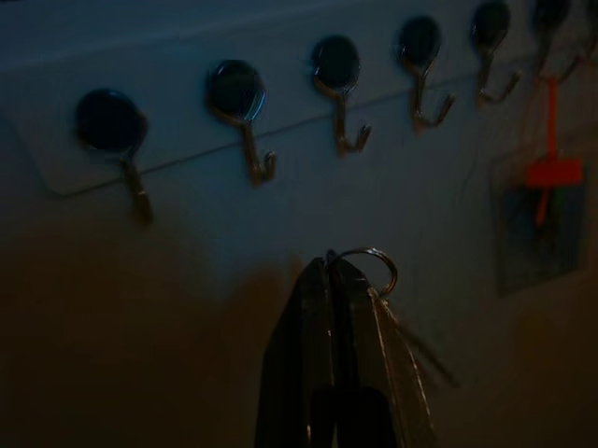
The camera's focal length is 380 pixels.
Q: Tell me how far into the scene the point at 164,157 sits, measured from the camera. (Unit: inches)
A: The camera is 4.9 inches from the point at 164,157.
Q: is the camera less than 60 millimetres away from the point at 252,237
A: no
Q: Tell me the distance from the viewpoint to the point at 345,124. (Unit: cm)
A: Depth: 14.7 centimetres.
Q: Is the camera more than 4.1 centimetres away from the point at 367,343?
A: yes
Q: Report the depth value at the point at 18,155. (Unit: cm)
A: It's roughly 10.8 centimetres from the lens.
